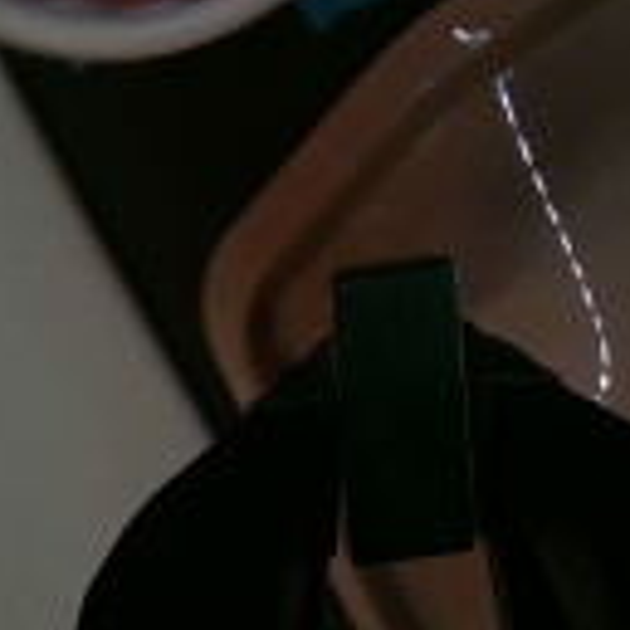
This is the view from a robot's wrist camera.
The point at 2,212 appears at a camera distance of 204 millimetres.
Along the camera's viewing axis, the point at 124,207 is 203 millimetres out.
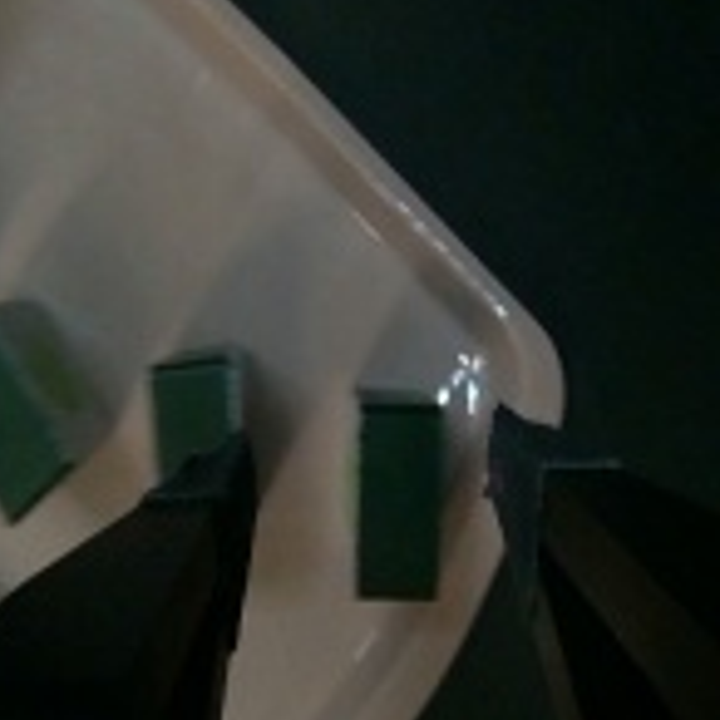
The point at 377,638 appears at a camera distance of 218 millimetres.
Along the camera's viewing axis, the point at 145,618 is 83 millimetres out.
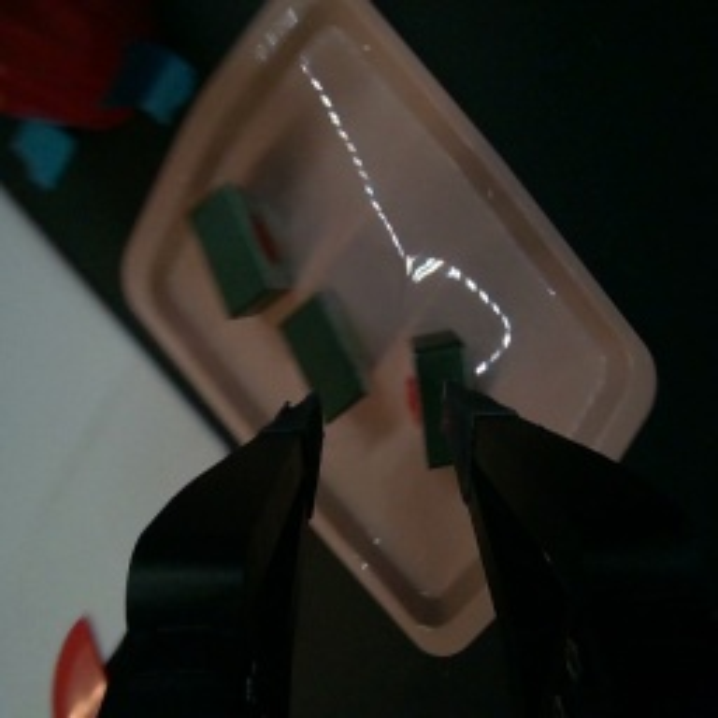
The point at 556,551 appears at a camera distance of 82 millimetres.
Along the camera's viewing axis, the pink tray at 534,309 is 196 millimetres out.
